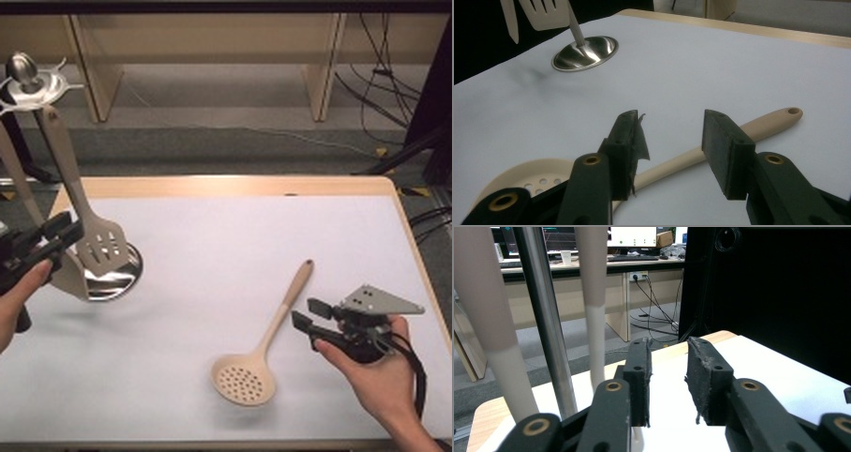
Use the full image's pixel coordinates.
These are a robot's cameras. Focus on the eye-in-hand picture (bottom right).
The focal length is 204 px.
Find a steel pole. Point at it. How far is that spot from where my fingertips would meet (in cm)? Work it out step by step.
Where the fingertips would meet: pixel (669, 353), depth ≈ 11.4 cm
Steel pole: pixel (544, 321), depth ≈ 16.2 cm
Ahead = object depth - fingertip depth = 16.2 - 11.4 = 4.8 cm
Right of the fingertips ≈ -9.6 cm
Down from the fingertips ≈ -2.2 cm
Total distance = √(ahead² + right² + down²) = √(4.8² + (-9.6)² + (-2.2)²) = 11.0 cm
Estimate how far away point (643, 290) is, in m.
1.79
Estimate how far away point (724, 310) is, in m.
1.49
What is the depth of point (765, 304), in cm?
122.1
